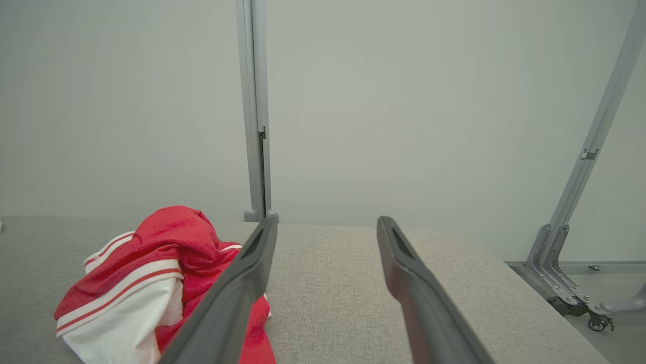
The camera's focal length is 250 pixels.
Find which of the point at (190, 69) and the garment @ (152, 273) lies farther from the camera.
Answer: point at (190, 69)
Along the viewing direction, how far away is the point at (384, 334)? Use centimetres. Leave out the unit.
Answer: 25.8
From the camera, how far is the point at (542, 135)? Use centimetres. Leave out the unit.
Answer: 74.0
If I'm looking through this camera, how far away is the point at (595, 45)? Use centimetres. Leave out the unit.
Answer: 64.5
